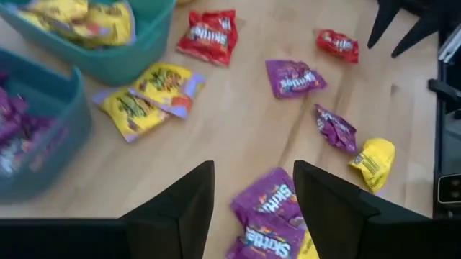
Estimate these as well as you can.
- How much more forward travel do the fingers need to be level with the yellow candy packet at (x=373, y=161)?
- 7 inches
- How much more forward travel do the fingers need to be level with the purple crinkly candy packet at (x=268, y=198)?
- 5 inches
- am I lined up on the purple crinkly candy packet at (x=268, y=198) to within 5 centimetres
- no
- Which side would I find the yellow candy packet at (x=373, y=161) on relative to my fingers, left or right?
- right
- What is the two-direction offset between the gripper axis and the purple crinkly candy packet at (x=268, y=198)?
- right 1 inch / down 4 inches
